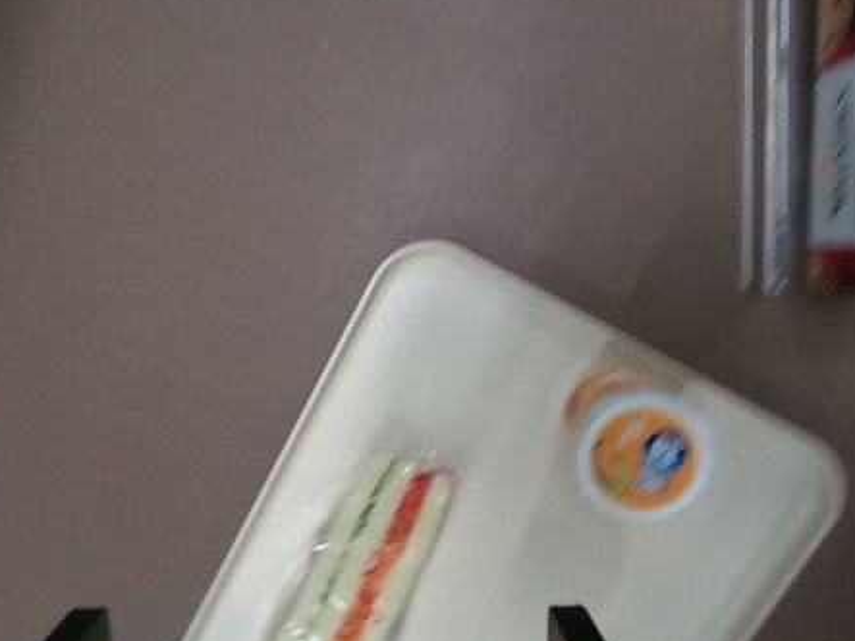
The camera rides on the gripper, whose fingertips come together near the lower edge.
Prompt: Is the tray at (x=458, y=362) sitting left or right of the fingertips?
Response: Right

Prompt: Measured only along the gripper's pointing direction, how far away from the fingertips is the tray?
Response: 0.246 metres

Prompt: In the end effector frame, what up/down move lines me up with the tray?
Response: 0.020 metres up

